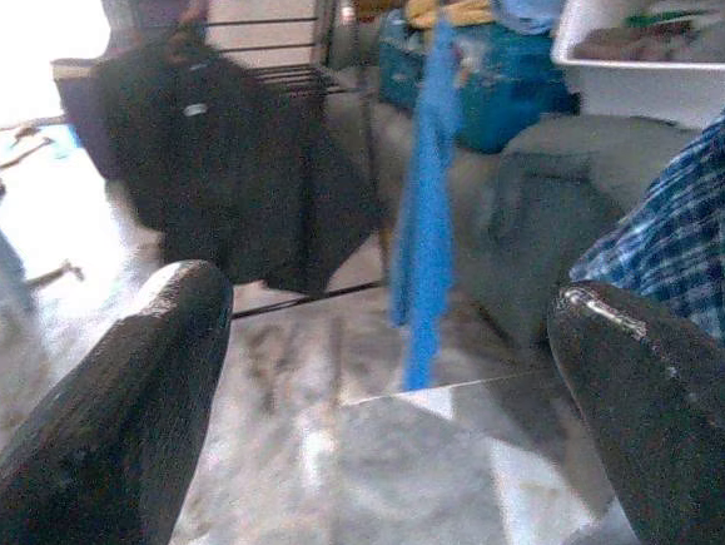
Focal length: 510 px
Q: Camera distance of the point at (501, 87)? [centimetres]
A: 102.1 cm.
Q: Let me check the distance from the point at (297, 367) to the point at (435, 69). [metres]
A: 0.703 m.
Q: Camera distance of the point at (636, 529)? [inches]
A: 3.1 in.
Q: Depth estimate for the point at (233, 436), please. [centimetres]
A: 100.8 cm.
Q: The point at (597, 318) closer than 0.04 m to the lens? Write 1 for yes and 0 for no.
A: 0
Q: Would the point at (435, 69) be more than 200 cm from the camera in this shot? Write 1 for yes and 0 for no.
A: 0
